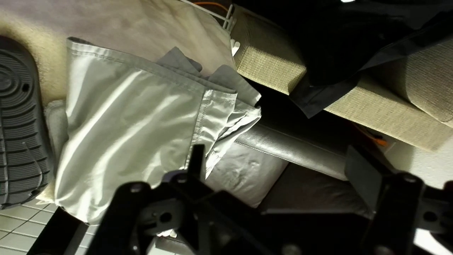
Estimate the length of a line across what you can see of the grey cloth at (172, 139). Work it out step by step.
Physical size: about 26.2 cm
Endpoints: (67, 130), (230, 144)
Apparent size = sqrt((230 - 67)^2 + (144 - 130)^2) = 164 px
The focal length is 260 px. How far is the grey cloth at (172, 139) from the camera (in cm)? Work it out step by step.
Distance = focal length * physical size / apparent size = 260 * 26.2 / 164 = 41.5 cm
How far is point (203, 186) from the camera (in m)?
0.111
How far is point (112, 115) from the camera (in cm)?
40.4
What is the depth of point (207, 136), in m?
0.410
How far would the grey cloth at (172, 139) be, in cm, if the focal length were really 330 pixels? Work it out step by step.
Distance = focal length * physical size / apparent size = 330 * 26.2 / 164 = 52.7 cm
